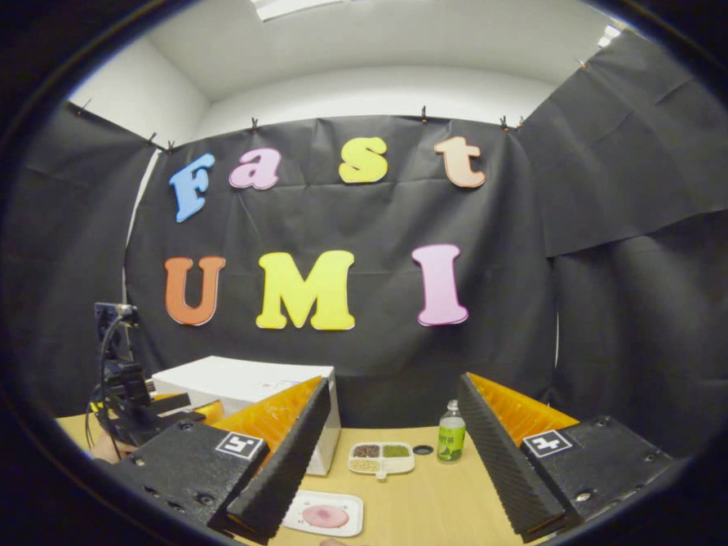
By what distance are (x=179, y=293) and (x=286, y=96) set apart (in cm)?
132.8

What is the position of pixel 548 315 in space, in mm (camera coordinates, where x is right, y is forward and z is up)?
(643, 736, -168)

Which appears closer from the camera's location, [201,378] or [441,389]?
[201,378]

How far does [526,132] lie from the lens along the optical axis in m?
0.797

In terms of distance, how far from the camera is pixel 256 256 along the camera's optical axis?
880mm

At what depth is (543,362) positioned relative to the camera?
714 millimetres

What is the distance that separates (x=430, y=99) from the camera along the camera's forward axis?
1.114 m

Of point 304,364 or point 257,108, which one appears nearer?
point 304,364

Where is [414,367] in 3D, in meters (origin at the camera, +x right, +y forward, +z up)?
(0.156, 0.771, -0.343)

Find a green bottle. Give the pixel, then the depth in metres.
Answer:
(450, 434), 0.440 metres

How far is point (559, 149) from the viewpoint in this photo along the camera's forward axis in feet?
2.071

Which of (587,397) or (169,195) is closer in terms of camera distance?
(587,397)

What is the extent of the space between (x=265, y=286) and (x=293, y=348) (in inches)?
10.19

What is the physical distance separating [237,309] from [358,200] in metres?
0.615

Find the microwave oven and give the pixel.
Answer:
(243, 383)

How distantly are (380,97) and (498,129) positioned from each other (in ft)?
2.224

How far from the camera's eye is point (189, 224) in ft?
2.932

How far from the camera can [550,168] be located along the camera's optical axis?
704 millimetres

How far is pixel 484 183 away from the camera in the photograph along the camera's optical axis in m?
0.842

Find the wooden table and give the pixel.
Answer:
(422, 508)
